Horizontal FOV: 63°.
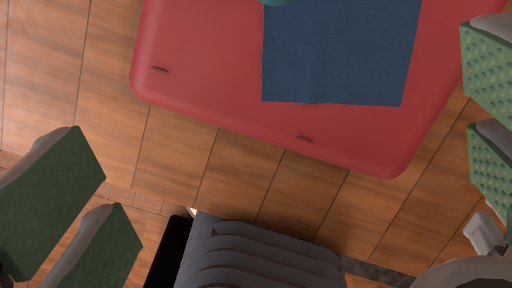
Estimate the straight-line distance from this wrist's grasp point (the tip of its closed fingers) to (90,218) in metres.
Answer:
0.064

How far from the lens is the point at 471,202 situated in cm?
74.5

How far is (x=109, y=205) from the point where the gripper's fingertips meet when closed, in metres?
0.059

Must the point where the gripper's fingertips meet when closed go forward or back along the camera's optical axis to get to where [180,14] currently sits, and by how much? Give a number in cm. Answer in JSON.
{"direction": "forward", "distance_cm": 41.7}

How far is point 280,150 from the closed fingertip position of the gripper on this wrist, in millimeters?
590

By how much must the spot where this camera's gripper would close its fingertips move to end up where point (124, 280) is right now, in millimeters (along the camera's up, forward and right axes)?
(-42, 5, -49)

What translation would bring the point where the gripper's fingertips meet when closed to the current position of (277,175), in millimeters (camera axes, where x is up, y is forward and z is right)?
(-54, 613, 32)

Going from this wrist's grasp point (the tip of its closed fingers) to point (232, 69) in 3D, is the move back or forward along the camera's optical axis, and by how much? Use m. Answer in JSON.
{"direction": "forward", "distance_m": 0.448}

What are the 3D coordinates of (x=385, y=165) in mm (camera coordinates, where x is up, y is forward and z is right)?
(-33, 634, 198)

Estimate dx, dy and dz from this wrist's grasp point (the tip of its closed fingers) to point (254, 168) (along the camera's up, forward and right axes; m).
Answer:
(-0.041, 0.608, -0.009)

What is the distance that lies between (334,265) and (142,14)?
551 millimetres

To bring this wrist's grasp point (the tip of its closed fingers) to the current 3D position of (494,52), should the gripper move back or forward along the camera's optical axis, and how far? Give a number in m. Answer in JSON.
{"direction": "back", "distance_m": 0.038}

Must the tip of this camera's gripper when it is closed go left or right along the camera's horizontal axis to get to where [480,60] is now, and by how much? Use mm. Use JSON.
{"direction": "right", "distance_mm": 48}

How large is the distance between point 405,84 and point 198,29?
29.3 centimetres

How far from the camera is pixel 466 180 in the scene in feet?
2.376

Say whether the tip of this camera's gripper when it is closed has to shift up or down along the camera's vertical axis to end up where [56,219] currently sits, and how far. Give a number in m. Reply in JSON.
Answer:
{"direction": "down", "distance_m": 0.017}

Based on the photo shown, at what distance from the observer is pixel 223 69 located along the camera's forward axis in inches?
22.75

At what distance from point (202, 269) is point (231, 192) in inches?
5.87

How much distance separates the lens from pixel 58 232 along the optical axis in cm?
10.9

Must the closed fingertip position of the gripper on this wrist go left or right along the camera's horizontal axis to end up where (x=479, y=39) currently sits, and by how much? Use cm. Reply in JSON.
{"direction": "right", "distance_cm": 4.7}
